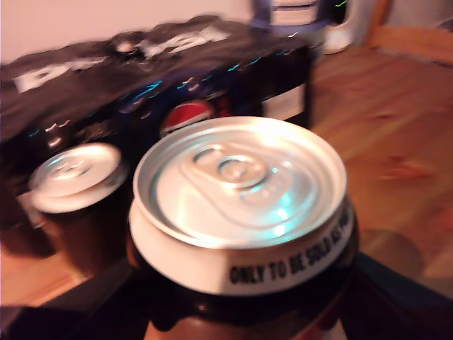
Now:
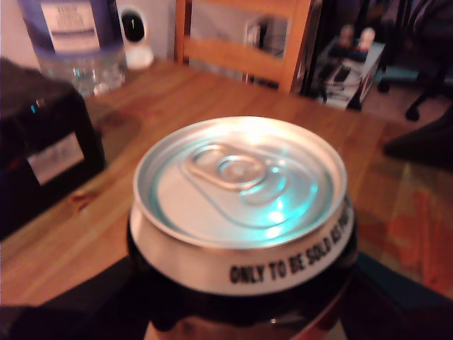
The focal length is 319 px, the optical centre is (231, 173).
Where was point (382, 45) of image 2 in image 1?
out of view
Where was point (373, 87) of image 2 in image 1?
out of view
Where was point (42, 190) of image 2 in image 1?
hidden
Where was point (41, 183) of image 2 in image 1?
hidden
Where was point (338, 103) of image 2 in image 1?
out of view
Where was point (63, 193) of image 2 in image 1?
hidden
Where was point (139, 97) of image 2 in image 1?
[334, 75]
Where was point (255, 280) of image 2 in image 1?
moved
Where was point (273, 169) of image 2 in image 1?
moved
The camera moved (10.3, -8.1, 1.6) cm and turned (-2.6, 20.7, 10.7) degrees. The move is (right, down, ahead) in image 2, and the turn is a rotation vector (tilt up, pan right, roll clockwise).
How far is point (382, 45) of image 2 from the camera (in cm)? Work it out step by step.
Same point in image 1: out of view, so can't triangulate
Estimated depth ≈ 181.6 cm
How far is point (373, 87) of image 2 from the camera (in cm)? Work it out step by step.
Same point in image 1: out of view, so can't triangulate
Estimated depth ≈ 226.4 cm
